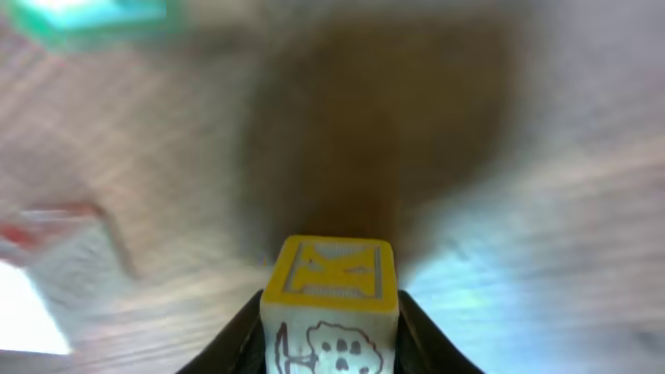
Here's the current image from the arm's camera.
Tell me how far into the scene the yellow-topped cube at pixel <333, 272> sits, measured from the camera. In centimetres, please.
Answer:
It's about 8.6 centimetres away.
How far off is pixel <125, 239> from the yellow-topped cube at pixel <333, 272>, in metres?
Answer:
About 0.075 metres, straight-line.
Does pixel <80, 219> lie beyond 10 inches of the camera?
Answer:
no
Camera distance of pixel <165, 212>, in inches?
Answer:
I'd estimate 4.1 inches.
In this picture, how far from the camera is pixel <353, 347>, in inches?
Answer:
Looks like 3.1 inches.
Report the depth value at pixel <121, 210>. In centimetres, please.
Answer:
Roughly 10.7 centimetres.
